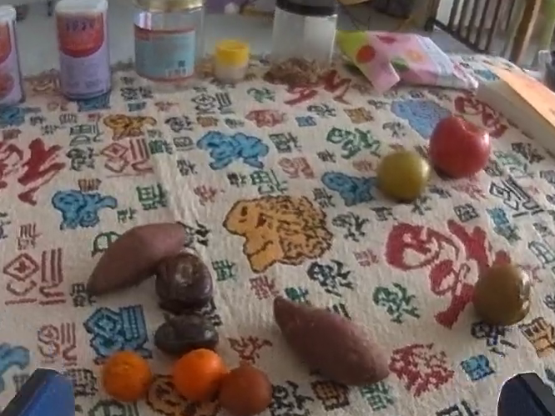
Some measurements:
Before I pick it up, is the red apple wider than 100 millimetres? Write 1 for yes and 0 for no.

0

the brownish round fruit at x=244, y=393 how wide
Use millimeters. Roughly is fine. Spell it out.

thirty-two millimetres

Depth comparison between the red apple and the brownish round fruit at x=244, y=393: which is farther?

the red apple

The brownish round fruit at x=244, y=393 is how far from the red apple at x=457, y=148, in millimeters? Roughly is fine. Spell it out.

three hundred fifty-six millimetres

